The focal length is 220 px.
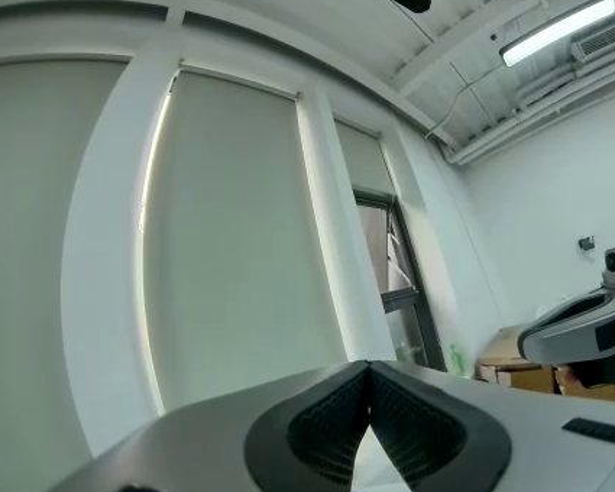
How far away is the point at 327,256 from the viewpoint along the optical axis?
3.490 feet

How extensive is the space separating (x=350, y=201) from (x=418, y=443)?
1036 mm

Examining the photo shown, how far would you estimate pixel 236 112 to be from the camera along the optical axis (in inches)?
44.87

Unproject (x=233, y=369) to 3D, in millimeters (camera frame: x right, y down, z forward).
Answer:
(-286, 442, 744)

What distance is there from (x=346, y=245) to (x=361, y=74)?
131.2 cm

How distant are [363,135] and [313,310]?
1470 mm

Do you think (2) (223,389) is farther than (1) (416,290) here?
No

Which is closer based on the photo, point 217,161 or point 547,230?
point 217,161

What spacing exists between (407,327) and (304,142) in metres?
1.484

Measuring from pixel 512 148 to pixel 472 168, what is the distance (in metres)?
0.540

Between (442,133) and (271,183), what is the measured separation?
6.401ft

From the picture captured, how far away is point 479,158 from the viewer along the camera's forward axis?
1.979 m

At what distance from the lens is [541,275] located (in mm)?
1406

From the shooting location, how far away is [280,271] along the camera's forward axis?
37.85 inches

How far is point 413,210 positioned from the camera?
1.510 metres

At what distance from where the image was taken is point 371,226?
5.290ft

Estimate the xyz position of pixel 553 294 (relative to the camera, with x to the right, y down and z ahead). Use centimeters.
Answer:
(242.5, 47.7, 128.9)

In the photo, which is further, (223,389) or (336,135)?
(336,135)

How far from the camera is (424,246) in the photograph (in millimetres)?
1432

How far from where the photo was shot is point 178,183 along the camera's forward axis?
34.92 inches

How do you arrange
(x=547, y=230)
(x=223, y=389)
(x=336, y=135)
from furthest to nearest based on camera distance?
(x=547, y=230) > (x=336, y=135) > (x=223, y=389)

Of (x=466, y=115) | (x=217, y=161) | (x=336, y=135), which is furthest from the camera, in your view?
(x=466, y=115)

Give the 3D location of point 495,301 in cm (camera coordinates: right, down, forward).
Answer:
(176.9, 53.5, 154.9)
